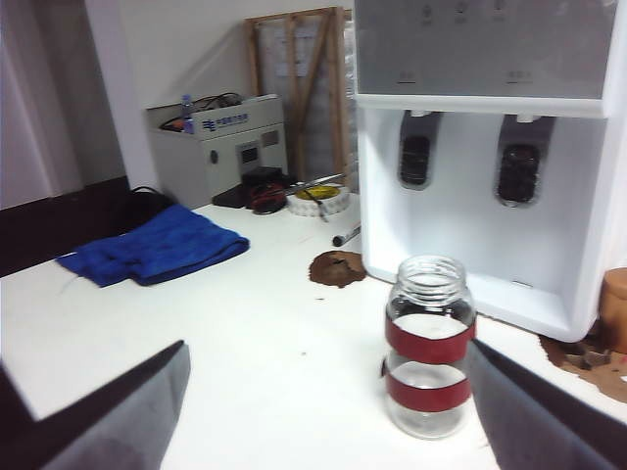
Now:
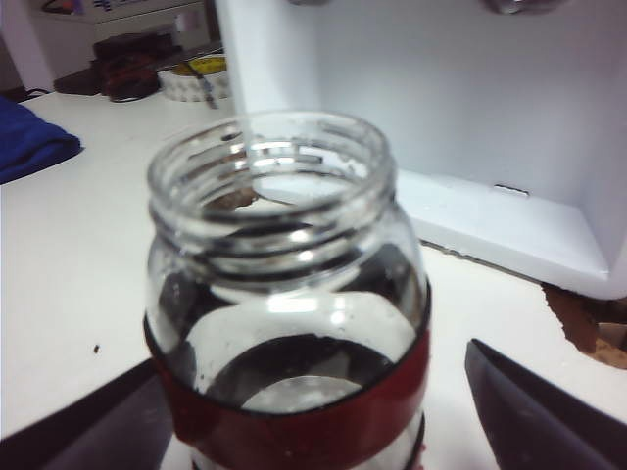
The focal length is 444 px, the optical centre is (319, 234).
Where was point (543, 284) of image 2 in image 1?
[539, 335]
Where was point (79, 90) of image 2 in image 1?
[230, 204]
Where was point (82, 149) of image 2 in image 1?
[249, 247]
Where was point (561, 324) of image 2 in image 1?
[546, 353]
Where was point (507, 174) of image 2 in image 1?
[519, 275]
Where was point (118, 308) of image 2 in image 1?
[308, 335]
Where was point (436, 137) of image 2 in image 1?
[478, 252]
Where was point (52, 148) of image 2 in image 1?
[236, 246]
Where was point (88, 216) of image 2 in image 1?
[271, 288]
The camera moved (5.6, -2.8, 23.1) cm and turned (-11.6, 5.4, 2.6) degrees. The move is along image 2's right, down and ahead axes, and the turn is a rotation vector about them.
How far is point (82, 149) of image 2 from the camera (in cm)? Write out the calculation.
In image 1: (249, 247)
Lens distortion: small
Without the rotation = (249, 247) rotated by (11.6, -5.4, -2.6) degrees = (202, 160)
Disparity in x = 202 − 82 = 120 px
Pixels from centre = 202 − 319 = -117 px
Depth = (focal length × move right − pixels from centre × move ahead) ÷ disparity = (444 × 5.6 − (-117) × 23.1) ÷ 120 = (2486.4 − (-2702.7)) ÷ 120 = 5189.1 ÷ 120 = 43.2 cm
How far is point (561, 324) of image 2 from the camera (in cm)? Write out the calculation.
In image 1: (546, 353)
Lens distortion: small
Without the rotation = (546, 353) rotated by (11.6, -5.4, -2.6) degrees = (492, 249)
Disparity in y = 249 − 324 = -75 px
Pixels from centre = 249 − 234 = 15 px
Depth = (focal length × move down − pixels from centre × move ahead) ÷ disparity = (444 × (-2.8) − 15 × 23.1) ÷ (-75) = (-1243.2 − 346.5) ÷ (-75) = -1589.7 ÷ (-75) = 21.2 cm
